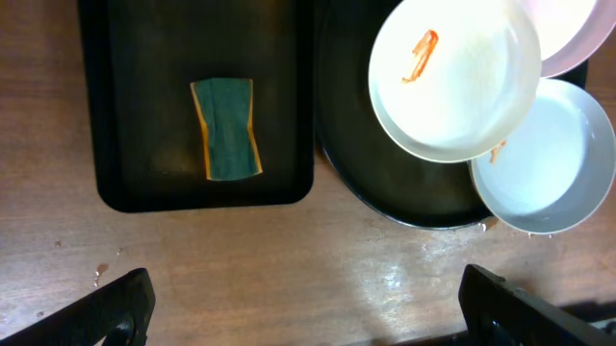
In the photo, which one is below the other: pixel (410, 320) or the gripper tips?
Pixel (410, 320) appears below the gripper tips in the photo.
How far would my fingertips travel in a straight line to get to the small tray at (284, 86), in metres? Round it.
roughly 0.25 metres
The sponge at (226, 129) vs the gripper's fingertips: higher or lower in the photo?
In the photo, the sponge at (226, 129) appears higher than the gripper's fingertips.
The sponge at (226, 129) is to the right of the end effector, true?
no
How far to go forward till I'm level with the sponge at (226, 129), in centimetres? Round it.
Estimated 20 centimetres.
